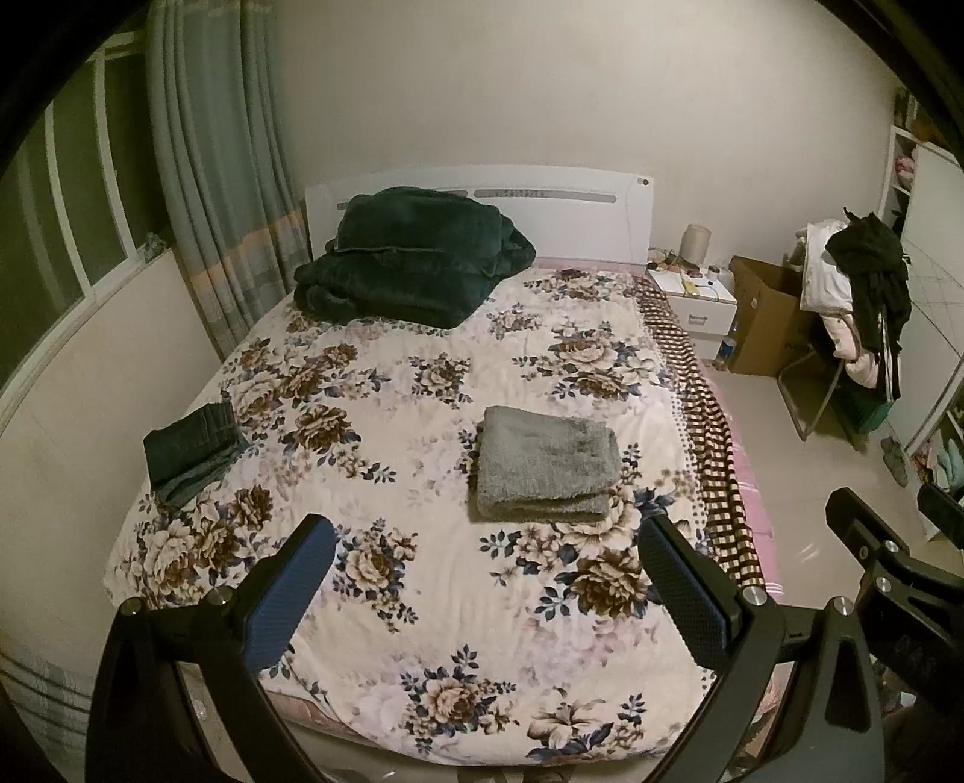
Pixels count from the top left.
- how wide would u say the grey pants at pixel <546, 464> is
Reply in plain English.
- I'd say 11.5 inches.
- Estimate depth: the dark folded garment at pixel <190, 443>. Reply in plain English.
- Estimated at 29.7 inches.
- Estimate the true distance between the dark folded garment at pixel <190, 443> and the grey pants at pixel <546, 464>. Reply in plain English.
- 36.3 inches or so.
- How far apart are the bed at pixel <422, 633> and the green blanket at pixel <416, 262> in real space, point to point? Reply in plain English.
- I get 47.8 inches.
